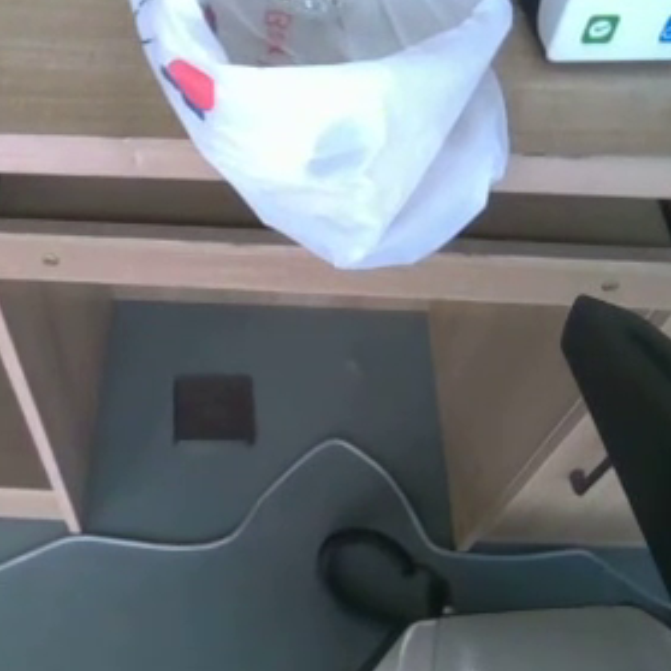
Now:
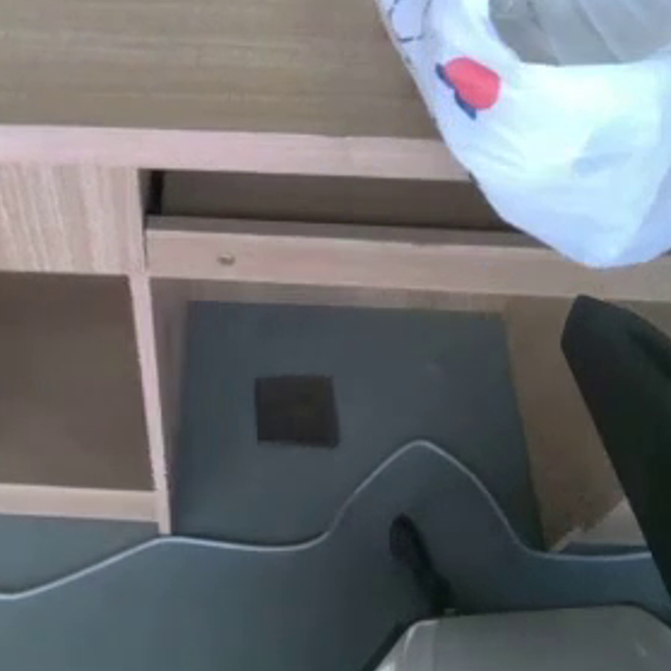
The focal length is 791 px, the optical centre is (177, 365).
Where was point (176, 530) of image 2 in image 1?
[86, 529]
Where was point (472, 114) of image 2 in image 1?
[201, 115]
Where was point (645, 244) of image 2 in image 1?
[406, 243]
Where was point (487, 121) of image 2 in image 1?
[212, 122]
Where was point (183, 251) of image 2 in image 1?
[8, 252]
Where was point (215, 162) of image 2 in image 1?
[3, 164]
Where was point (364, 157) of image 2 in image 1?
[148, 158]
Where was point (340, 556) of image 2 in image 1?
[248, 555]
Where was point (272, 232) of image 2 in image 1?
[91, 232]
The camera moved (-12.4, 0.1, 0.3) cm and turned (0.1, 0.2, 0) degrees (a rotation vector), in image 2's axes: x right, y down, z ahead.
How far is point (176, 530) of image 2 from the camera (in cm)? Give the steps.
In image 1: (86, 529)
Lens distortion: small
Without the rotation = (86, 529) rotated by (-0.1, -0.2, 0) degrees = (83, 531)
Disparity in x = 83 - 176 = -93 px
Pixels from centre = 83 - 177 = -94 px
Depth = (focal length × move right - pixels from centre × move ahead) / disparity = (791 × (-12.4) - (-94) × 0.3) / (-93) = (-9808.4 - (-28.2)) / (-93) = -9780.2 / (-93) = 105.2 cm
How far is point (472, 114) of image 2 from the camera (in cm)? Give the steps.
In image 1: (201, 115)
Lens distortion: small
Without the rotation = (201, 115) rotated by (-0.1, -0.2, 0) degrees = (198, 117)
Disparity in x = 198 - 472 = -274 px
Pixels from centre = 198 - 177 = 21 px
Depth = (focal length × move right - pixels from centre × move ahead) / disparity = (791 × (-12.4) - 21 × 0.3) / (-274) = (-9808.4 - 6.3) / (-274) = -9814.7 / (-274) = 35.8 cm
